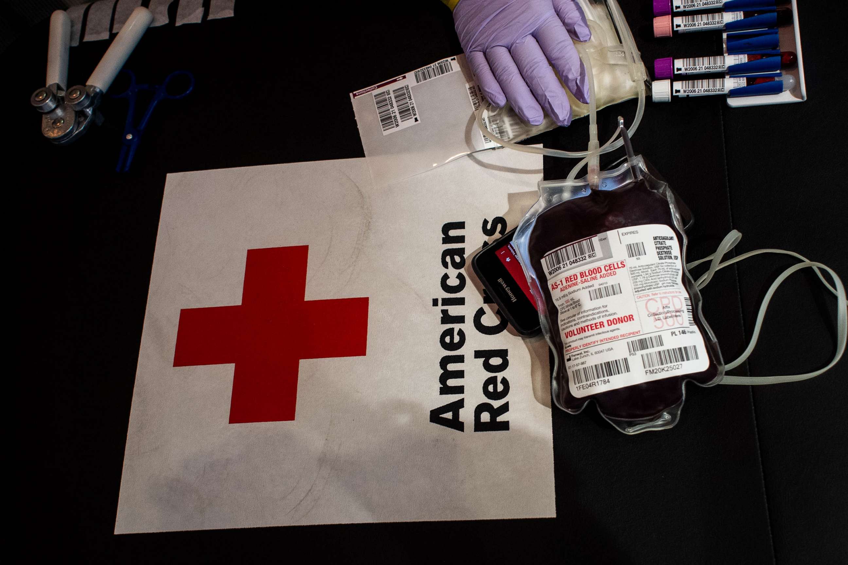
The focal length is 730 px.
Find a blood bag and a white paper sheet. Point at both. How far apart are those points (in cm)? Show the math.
Blood bag: pixel (616, 297), depth ≈ 45.7 cm
White paper sheet: pixel (339, 395), depth ≈ 52.9 cm
Offset across the image ≈ 19.5 cm
Depth offset = 52.9 − 45.7 = 7.2 cm
Total distance = √(offset across the image² + depth offset²) = √(19.5² + 7.2²) = 20.8 cm
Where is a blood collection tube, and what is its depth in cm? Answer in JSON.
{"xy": [722, 86], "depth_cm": 53.1}
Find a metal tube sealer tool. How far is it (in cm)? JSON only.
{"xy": [80, 96], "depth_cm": 58.9}
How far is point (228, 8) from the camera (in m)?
0.650
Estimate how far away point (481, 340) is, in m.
0.521
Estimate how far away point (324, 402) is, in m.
0.529
